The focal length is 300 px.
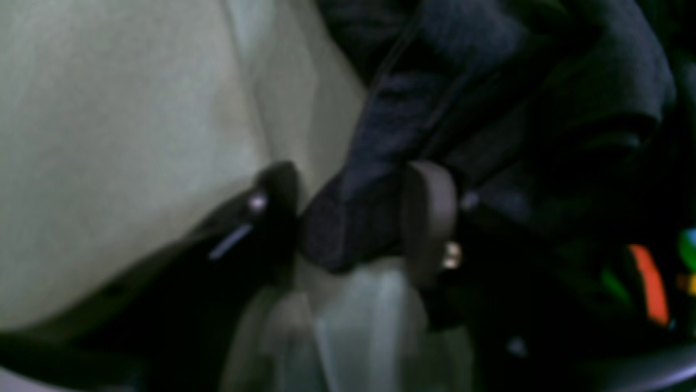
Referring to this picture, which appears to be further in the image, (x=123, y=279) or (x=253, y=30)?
(x=253, y=30)

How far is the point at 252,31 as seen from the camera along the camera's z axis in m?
0.107

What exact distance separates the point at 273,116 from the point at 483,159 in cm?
7.8

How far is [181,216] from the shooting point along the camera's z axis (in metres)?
0.102

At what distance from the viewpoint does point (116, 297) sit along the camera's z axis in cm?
5.3

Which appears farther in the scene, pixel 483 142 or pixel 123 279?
pixel 483 142

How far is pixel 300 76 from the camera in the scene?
11.1 cm

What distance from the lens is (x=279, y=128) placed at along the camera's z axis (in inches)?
4.36

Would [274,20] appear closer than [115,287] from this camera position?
No

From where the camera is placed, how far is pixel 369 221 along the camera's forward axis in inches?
3.85

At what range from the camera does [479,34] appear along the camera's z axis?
97mm

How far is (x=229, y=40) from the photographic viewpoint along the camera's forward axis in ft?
0.345

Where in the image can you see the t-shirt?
[489, 108]

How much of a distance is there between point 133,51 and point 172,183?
0.147 feet

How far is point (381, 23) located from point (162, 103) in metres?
0.080

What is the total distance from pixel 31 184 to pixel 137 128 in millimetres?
34

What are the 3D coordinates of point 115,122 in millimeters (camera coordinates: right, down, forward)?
(-78, -25, 96)

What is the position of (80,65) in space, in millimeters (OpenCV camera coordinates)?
(-87, -42, 92)
